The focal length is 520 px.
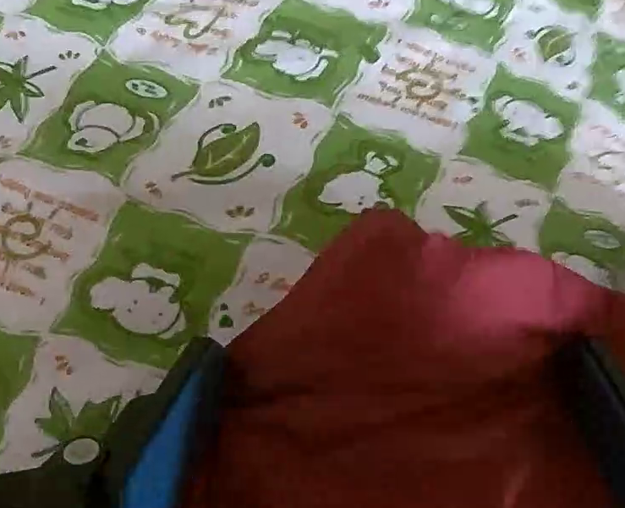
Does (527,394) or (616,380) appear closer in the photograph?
(616,380)

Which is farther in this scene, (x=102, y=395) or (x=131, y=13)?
(x=131, y=13)

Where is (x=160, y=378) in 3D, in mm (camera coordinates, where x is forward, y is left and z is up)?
(136, 42, -34)

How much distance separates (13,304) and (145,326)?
4.1cm

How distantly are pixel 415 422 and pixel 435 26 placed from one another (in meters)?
0.141

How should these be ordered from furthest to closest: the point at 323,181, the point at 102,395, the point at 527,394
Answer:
the point at 323,181 > the point at 102,395 > the point at 527,394

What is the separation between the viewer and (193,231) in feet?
0.482

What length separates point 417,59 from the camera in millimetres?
173

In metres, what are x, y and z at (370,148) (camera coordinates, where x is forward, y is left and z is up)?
(0.161, -0.018, 0.033)

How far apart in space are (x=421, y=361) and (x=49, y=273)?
0.104m

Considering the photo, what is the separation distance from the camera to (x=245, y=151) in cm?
15.5

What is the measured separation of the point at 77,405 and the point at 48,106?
0.091 metres

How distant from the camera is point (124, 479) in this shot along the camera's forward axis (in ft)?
0.240

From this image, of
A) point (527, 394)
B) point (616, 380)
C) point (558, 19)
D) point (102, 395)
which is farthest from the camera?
point (558, 19)

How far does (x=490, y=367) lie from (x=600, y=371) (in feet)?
0.085

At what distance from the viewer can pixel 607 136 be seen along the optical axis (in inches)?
7.01

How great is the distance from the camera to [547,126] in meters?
0.174

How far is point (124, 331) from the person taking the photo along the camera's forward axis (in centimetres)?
13.7

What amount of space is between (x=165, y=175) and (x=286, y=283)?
48mm

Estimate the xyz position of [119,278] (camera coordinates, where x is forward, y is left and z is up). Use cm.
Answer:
(14.1, 5.5, -0.8)

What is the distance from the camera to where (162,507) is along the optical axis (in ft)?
0.266

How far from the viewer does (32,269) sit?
0.136 metres
